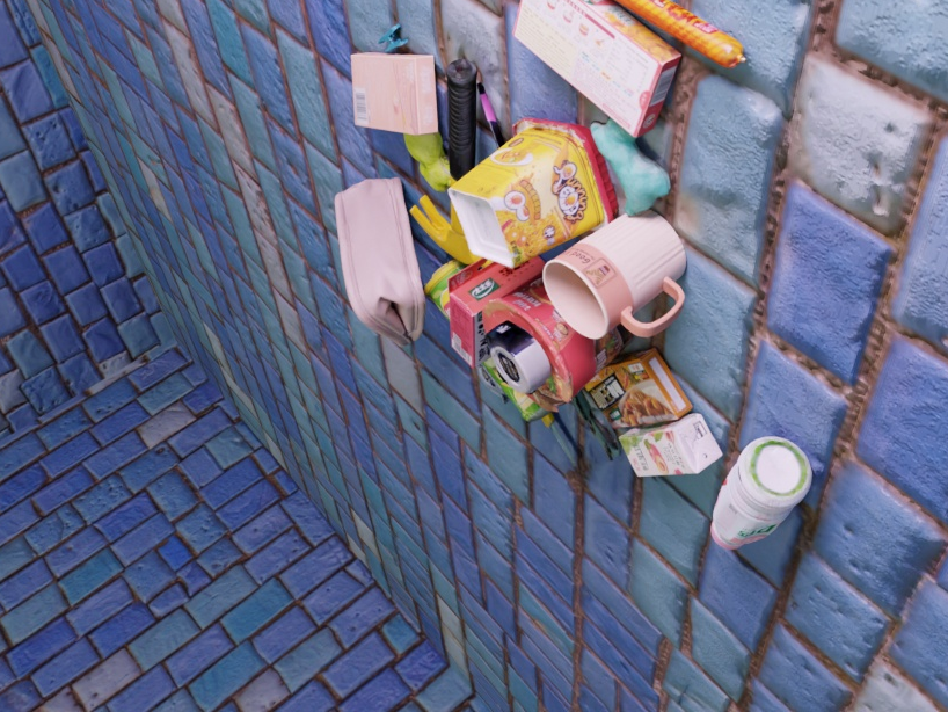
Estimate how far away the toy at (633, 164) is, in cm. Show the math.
Edges: (612, 120), (650, 209)
Physical span parallel to the image plane ≈ 8.4 cm
Span in pixels = √((650 − 612)² + (209 − 120)²) = 97 px
Focal length ≈ 1060 px
Distance from the camera = focal length × physical span ÷ span in pixels = 1060 × 8.4 ÷ 97 = 91.8 cm
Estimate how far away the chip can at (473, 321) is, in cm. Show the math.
Edges: (531, 260), (531, 421)
Physical span parallel to the image plane ≈ 20.0 cm
Span in pixels = 421 − 260 = 161 px
Distance from the camera = focal length × physical span ÷ span in pixels = 1060 × 20.0 ÷ 161 = 131.7 cm
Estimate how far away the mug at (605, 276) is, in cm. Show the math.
Edges: (543, 271), (685, 271)
Physical span parallel to the image plane ≈ 12.9 cm
Span in pixels = 685 − 543 = 142 px
Distance from the camera = focal length × physical span ÷ span in pixels = 1060 × 12.9 ÷ 142 = 96.3 cm
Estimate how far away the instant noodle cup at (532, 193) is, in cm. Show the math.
Edges: (459, 222), (601, 154)
Physical span parallel to the image plane ≈ 14.8 cm
Span in pixels = √((601 − 459)² + (222 − 154)²) = 157 px
Distance from the camera = focal length × physical span ÷ span in pixels = 1060 × 14.8 ÷ 157 = 99.9 cm
